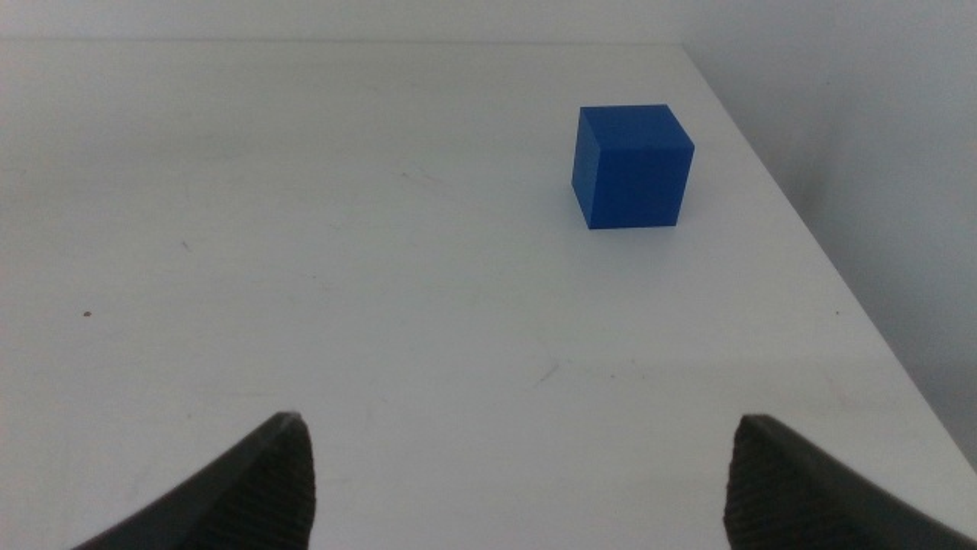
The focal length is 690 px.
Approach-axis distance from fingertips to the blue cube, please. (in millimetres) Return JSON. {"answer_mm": 258}
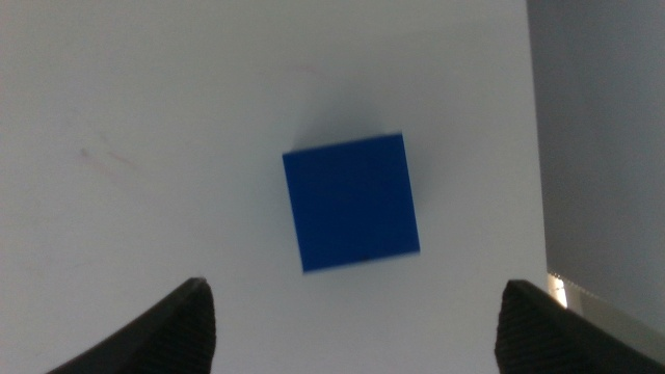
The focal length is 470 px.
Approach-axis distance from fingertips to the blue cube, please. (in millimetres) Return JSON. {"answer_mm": 75}
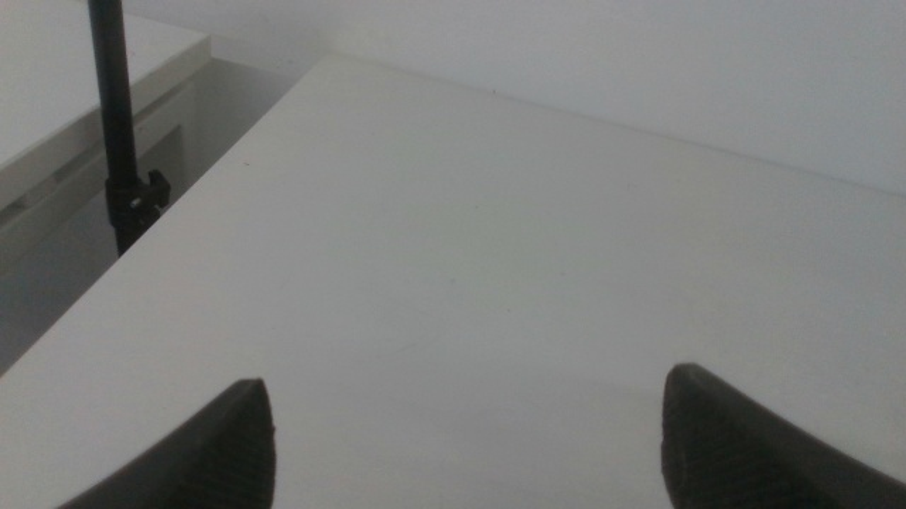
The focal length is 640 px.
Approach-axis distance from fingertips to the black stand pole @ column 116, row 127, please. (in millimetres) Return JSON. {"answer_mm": 279}
